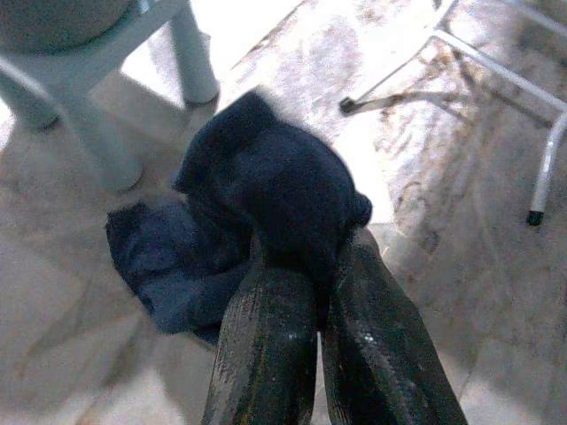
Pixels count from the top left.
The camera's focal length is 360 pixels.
Input: Can you see whether pixel 19,139 or the dark cloth at 266,177 is farther from the camera? Use a full sentence.
Output: Out of pixel 19,139 and the dark cloth at 266,177, the one further from the camera is pixel 19,139.
Input: What distance separates pixel 293,297 from the camera? Use a full sentence.
Output: From where the picture was taken, pixel 293,297 is about 6.1 centimetres away.
Input: I need to know which is nearer the camera, pixel 302,220 or pixel 113,30. Use a full sentence.
Output: Depth-wise, of pixel 302,220 and pixel 113,30, the nearer is pixel 302,220.
Input: Estimate the camera's range to pixel 460,369. Use a full sentence.
Output: The range from the camera to pixel 460,369 is 68.5 centimetres.
Input: How far is the dark cloth at 266,177 located from pixel 460,369? Use a full sentence.
Output: A straight line from the dark cloth at 266,177 to pixel 460,369 would be 77.0 centimetres long.
Input: Camera distance of pixel 35,307? Use a full sentence.
Output: The distance from the camera to pixel 35,307 is 61.7 centimetres.
Input: What is the distance between the camera and pixel 127,386? Use a full sentence.
Output: The estimated depth of pixel 127,386 from the camera is 60.1 centimetres.
Input: What distance is there between pixel 302,220 and pixel 293,297? Tell me briefly.
Output: Straight-line distance, pixel 302,220 to pixel 293,297: 1.4 centimetres.
